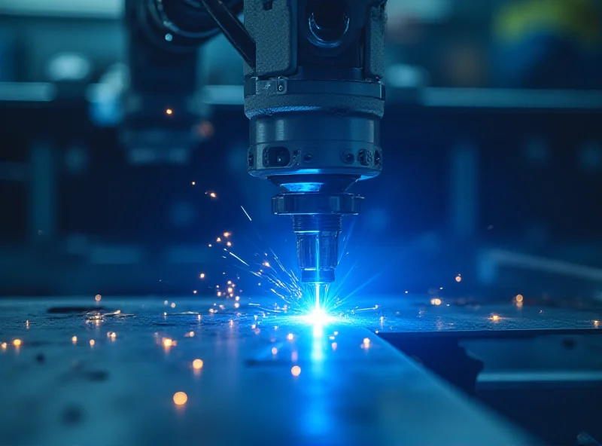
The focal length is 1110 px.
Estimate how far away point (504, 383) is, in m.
0.82
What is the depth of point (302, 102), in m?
0.74
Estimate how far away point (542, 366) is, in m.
0.82
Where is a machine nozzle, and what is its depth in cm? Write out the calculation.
Position in the image: (317, 229)
Endpoints: (314, 192), (320, 283)
Apparent size = sqrt((320 - 314)^2 + (283 - 192)^2) = 91 px
Real size: about 6.3 cm
Depth = focal length * real size / apparent size = 1110 * 6.3 / 91 = 76.8 cm
